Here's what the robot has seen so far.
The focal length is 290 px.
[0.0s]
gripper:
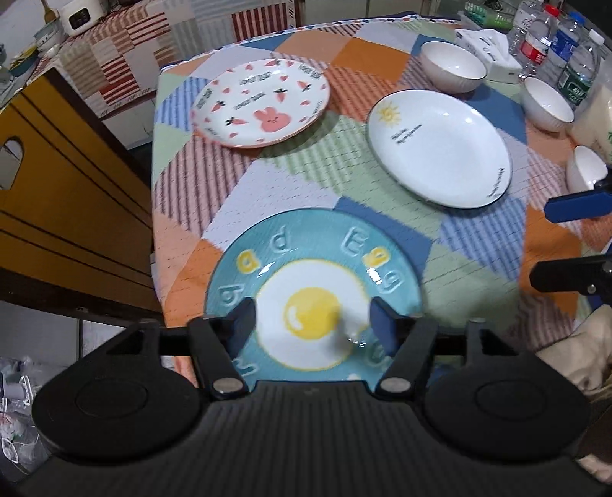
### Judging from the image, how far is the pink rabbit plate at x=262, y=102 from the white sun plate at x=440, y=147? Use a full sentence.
The straight-line distance between the pink rabbit plate at x=262, y=102 and the white sun plate at x=440, y=147 is 10.3 inches.

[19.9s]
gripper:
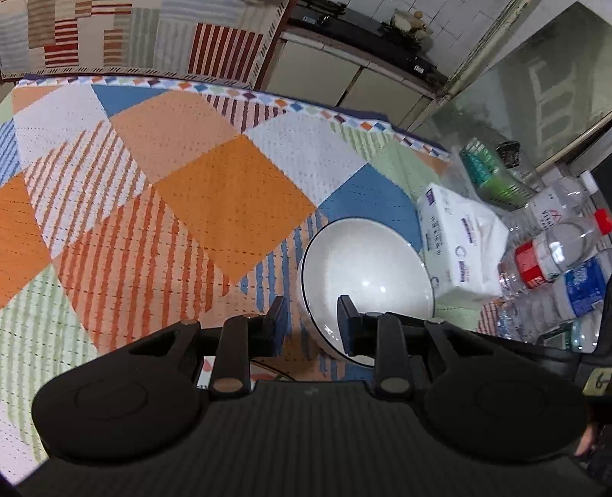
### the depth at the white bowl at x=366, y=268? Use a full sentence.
The white bowl at x=366, y=268 appears at a camera distance of 9.6 inches.

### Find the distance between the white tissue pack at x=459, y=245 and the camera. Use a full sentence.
In camera coordinates, the white tissue pack at x=459, y=245 has a depth of 11.0 inches.

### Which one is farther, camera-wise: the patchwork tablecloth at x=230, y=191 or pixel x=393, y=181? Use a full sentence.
Between the patchwork tablecloth at x=230, y=191 and pixel x=393, y=181, the greater distance from the camera belongs to pixel x=393, y=181.

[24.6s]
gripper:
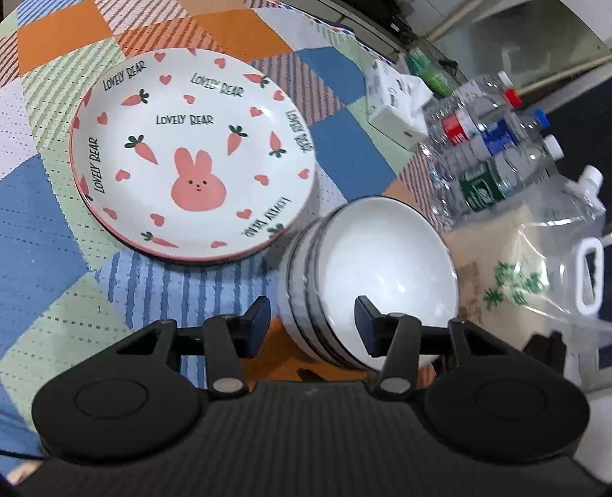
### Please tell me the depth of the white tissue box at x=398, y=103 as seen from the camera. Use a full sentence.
Measured from the camera, the white tissue box at x=398, y=103 is 14.7 inches away.

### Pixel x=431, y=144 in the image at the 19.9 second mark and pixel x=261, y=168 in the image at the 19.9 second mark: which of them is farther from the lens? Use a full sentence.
Between pixel x=431, y=144 in the image at the 19.9 second mark and pixel x=261, y=168 in the image at the 19.9 second mark, the object deeper in the scene is pixel x=431, y=144 in the image at the 19.9 second mark.

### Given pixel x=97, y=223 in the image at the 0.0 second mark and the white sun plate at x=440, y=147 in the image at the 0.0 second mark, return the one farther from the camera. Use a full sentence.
Between pixel x=97, y=223 in the image at the 0.0 second mark and the white sun plate at x=440, y=147 in the image at the 0.0 second mark, the object deeper in the scene is pixel x=97, y=223 in the image at the 0.0 second mark.

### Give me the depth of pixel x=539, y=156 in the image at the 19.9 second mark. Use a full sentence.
The distance from the camera to pixel x=539, y=156 in the image at the 19.9 second mark is 22.2 inches.

